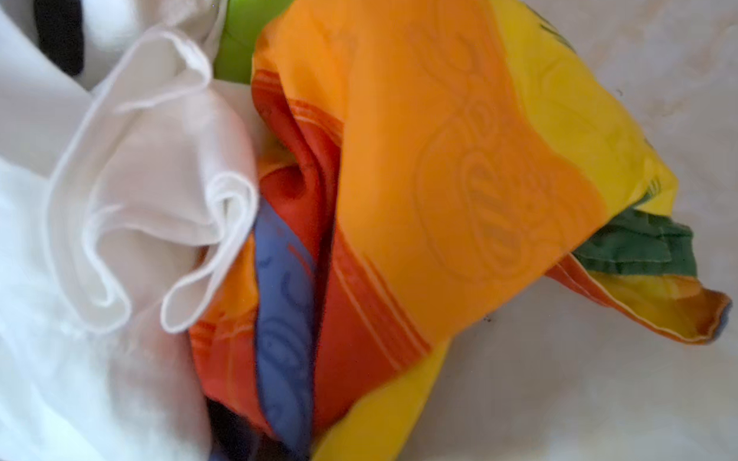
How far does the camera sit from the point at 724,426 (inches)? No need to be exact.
7
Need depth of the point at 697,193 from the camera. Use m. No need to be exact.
0.19
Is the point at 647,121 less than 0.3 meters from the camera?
yes
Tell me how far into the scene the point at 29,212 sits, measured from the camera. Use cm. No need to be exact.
7
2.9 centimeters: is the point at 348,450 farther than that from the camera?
yes
